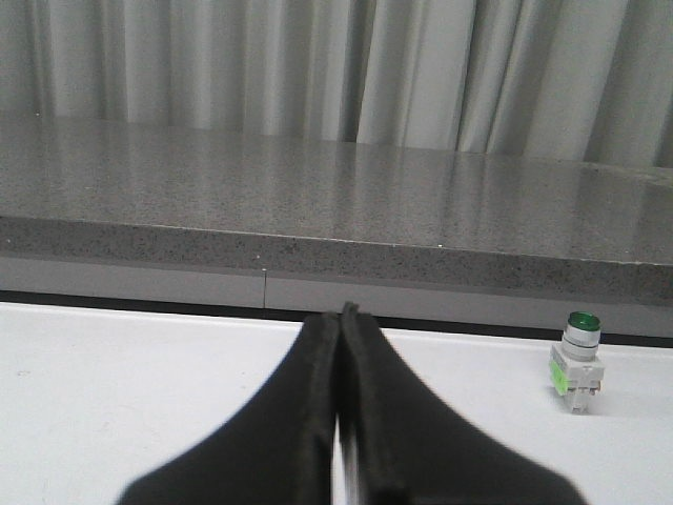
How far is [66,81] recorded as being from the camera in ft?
3.61

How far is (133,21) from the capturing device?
1.05 m

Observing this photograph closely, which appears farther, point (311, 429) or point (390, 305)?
point (390, 305)

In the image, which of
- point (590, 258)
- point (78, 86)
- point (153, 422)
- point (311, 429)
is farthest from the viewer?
point (78, 86)

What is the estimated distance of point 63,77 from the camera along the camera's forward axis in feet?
3.59

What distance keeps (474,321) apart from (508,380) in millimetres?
88

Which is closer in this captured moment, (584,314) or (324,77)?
(584,314)

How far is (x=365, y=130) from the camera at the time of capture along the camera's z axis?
1105 mm

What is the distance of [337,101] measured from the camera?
1.09 m

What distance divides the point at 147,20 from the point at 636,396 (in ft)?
3.47

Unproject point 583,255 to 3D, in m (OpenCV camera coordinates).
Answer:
(0.251, 0.026, 0.529)

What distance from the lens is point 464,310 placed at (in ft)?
1.81

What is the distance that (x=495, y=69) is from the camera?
105.8 cm

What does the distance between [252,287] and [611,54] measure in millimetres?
937

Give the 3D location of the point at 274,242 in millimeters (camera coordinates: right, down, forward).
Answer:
(-63, 13, 516)

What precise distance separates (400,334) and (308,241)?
0.457 feet

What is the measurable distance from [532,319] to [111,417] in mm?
413

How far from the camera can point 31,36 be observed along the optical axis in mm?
1098

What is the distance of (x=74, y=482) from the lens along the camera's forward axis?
33.2 centimetres

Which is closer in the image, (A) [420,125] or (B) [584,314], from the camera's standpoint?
(B) [584,314]

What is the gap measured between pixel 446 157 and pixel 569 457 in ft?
2.36

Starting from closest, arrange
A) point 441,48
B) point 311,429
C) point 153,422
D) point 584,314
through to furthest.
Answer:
point 311,429, point 153,422, point 584,314, point 441,48

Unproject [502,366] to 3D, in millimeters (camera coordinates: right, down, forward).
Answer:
(159, 132, 499)
